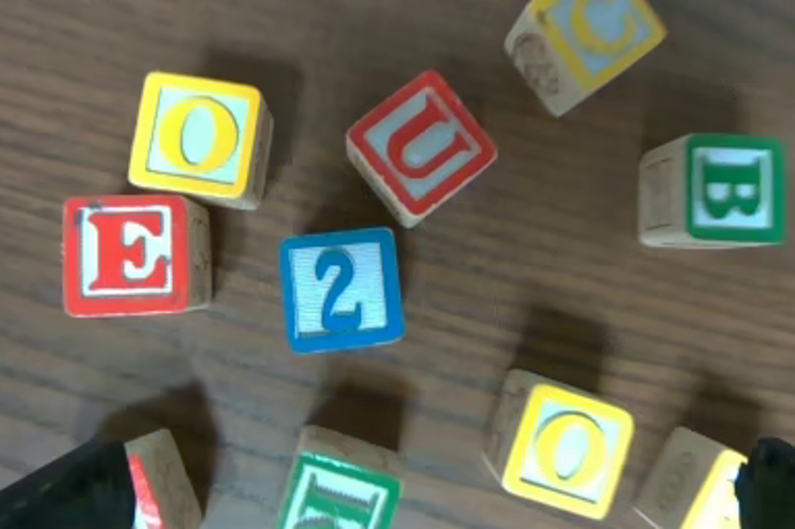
In image terms, to be aligned with the gripper, the green-printed cube @ column 713, row 175 must travel to the left.
If the green-printed cube @ column 713, row 175 were picked up and set down at the yellow cube @ column 206, row 123, it would have traveled across the image to the left.
